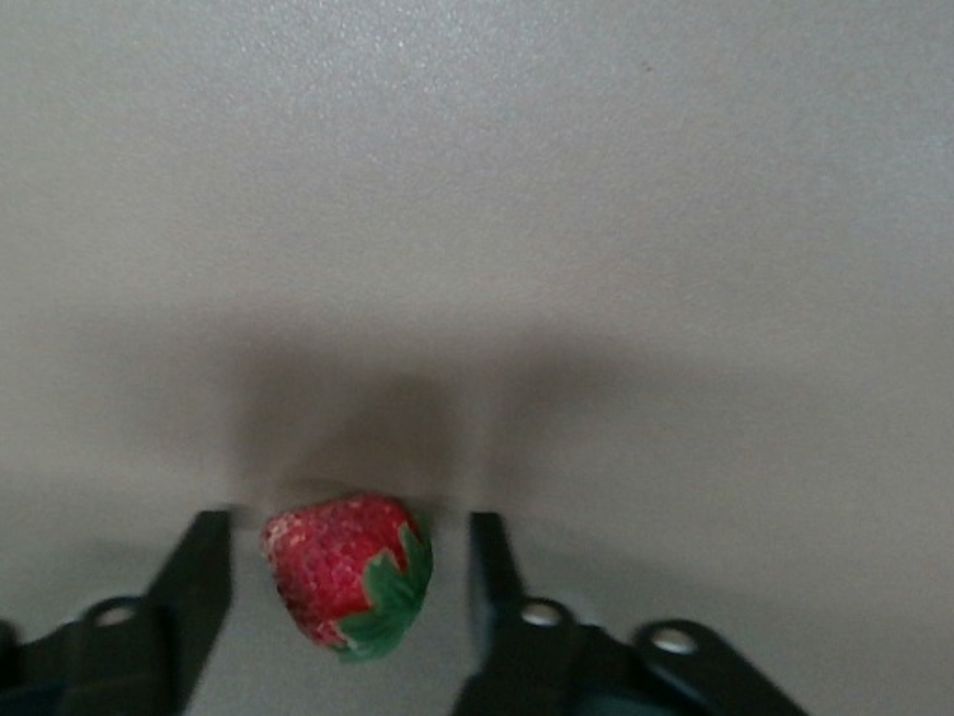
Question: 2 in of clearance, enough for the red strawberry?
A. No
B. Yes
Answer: B

